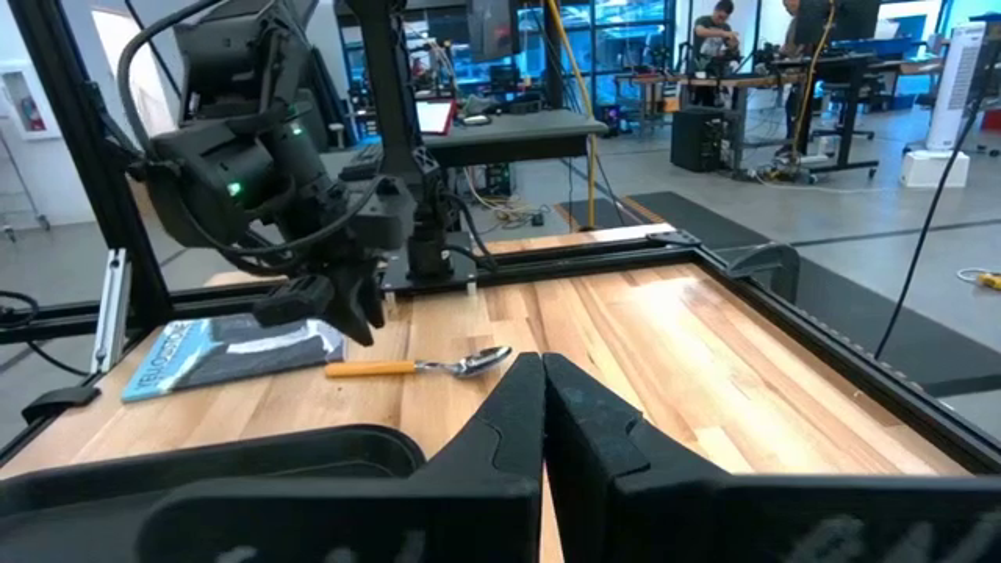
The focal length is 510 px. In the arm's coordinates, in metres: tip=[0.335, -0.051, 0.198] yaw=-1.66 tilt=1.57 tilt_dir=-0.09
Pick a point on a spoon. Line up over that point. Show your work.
Spoon: pixel (474, 365)
Going straight down, the gripper lands: below the image
Gap right in the image ≈ -0.043 m
Gap up in the image ≈ 0.333 m
Image right, in the arm's axes = (cos(yaw), sin(yaw)) = (cos(-1.66), sin(-1.66)) = (-0.089, -0.996)
Image up, in the arm's axes = (-sin(yaw), cos(yaw)) = (0.996, -0.089)
Move = gap right × image right + gap up × image up = -0.043 × (-0.089, -0.996) + 0.333 × (0.996, -0.089) = (0.335, 0.013) m
Goal = tip + move = (0.335, -0.051) + (0.335, 0.013) = (0.670, -0.038) m
Length of the move = √(0.335² + 0.013²) = 0.335 m
Lined up before moving (within 0.02 m)? 0.335 ≥ 0.02, so no
